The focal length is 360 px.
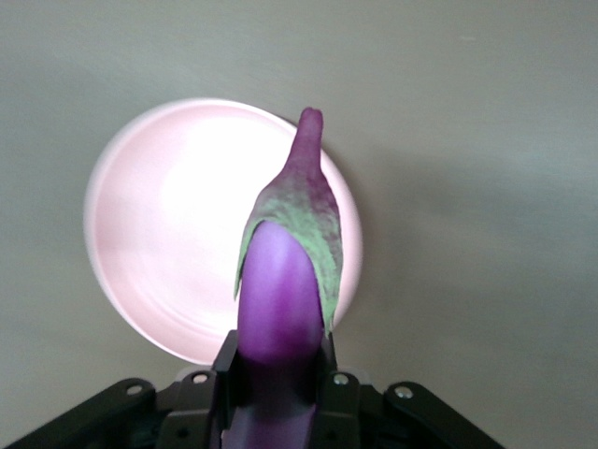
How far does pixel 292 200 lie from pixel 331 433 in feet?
0.209

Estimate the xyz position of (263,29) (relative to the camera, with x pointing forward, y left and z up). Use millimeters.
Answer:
(244, 26, 135)

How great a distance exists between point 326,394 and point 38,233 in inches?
11.93

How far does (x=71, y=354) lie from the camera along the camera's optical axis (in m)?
0.326

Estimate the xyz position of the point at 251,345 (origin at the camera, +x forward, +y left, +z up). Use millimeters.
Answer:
(119, 17, -39)

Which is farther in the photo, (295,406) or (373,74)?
(373,74)

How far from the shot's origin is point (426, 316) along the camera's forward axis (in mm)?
276

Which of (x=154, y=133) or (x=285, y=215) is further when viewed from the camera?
(x=154, y=133)

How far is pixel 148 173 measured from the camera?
0.266 metres

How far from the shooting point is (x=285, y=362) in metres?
0.118

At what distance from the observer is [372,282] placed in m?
0.275

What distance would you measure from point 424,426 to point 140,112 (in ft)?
0.879

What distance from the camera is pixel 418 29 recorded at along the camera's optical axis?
0.233 meters

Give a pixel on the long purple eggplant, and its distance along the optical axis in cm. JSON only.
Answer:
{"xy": [281, 299], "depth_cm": 11.3}

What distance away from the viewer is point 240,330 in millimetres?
124

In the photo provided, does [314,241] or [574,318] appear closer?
[314,241]

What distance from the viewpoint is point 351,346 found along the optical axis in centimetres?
28.9

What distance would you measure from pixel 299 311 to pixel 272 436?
1.80 inches
